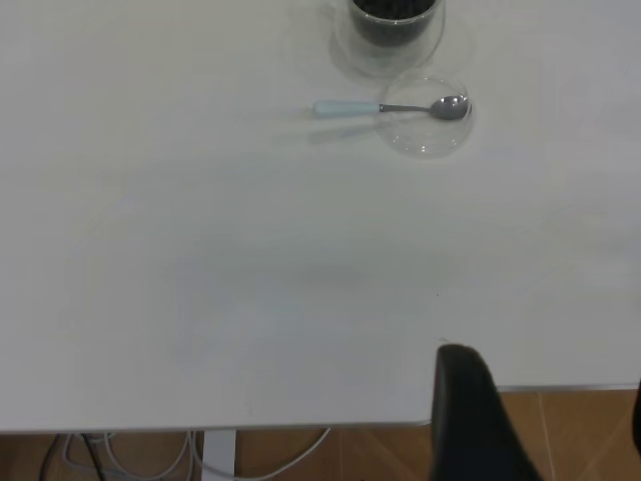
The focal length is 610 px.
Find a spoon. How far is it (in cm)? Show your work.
Position in the image: (453, 107)
Edge pixels: (312, 107), (468, 107)
Apparent size = 468 - 312 = 156 px
Physical size ≈ 14.1 cm
Depth = focal length × physical size / apparent size = 610 × 14.1 / 156 = 55.1 cm
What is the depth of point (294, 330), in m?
0.483
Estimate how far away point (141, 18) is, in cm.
61.4
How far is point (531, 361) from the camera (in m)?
0.472
